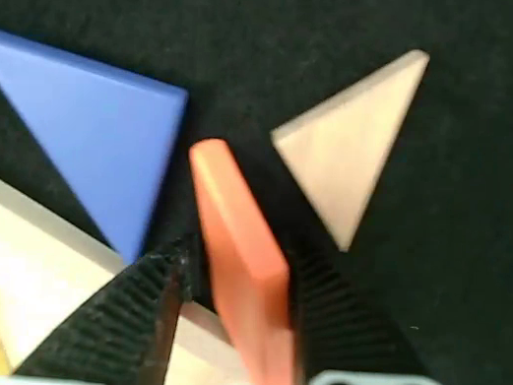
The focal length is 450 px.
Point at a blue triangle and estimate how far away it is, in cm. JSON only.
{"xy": [105, 120], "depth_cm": 10.0}
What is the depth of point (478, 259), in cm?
12.0
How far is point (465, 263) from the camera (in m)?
0.121
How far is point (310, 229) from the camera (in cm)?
11.8
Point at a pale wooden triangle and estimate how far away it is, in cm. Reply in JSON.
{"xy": [335, 149], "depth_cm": 9.7}
